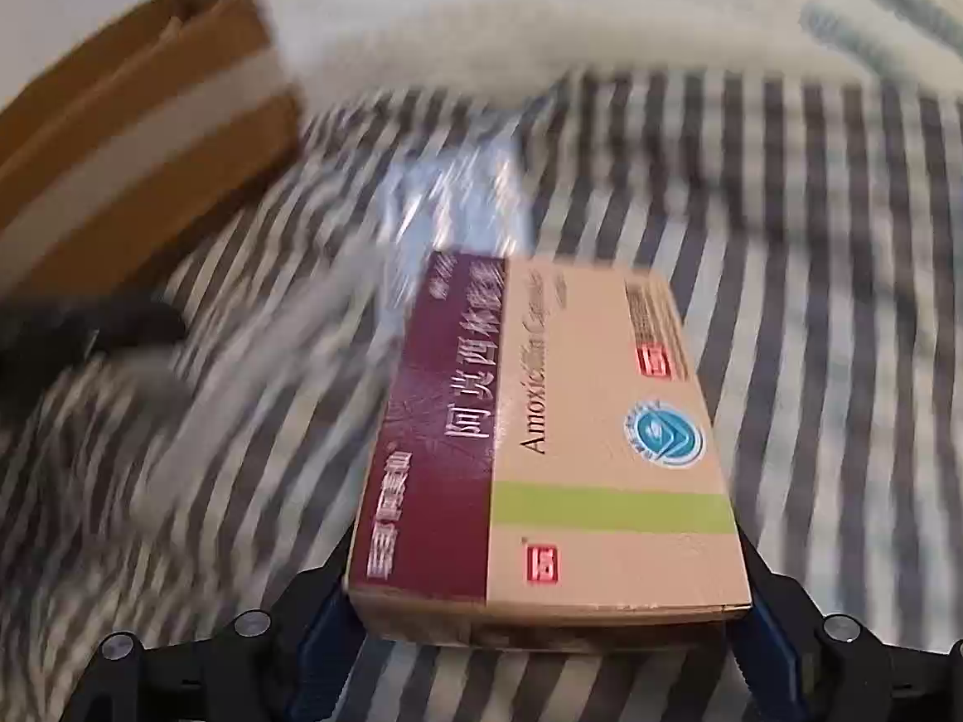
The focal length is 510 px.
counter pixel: Can't see any counter
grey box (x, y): Not visible
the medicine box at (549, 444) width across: 0.075 metres
